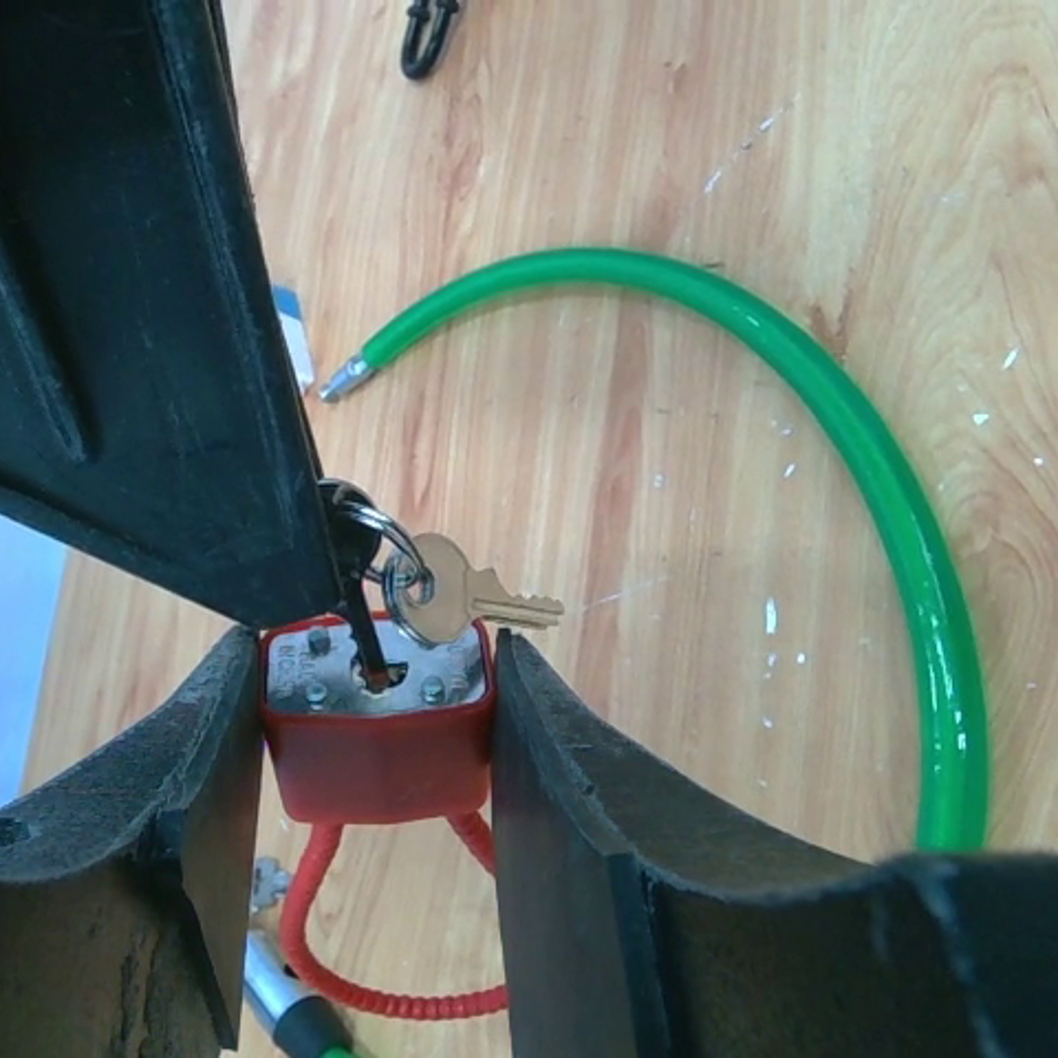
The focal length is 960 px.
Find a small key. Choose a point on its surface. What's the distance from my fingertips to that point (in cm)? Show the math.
Where the fingertips would meet: pixel (385, 650), depth ≈ 14.9 cm
Small key: pixel (470, 596), depth ≈ 13.0 cm
Ahead = object depth - fingertip depth = 13.0 - 14.9 = -1.9 cm
Right of the fingertips ≈ 1.2 cm
Down from the fingertips ≈ -0.9 cm
Straight-line distance = √(ahead² + right² + down²) = √((-1.9)² + 1.2² + (-0.9)²) = 2.4 cm
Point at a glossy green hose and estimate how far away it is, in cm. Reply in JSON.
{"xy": [951, 814], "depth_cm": 19.3}
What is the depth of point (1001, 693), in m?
0.198
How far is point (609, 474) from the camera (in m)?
0.291
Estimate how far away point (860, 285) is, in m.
0.241
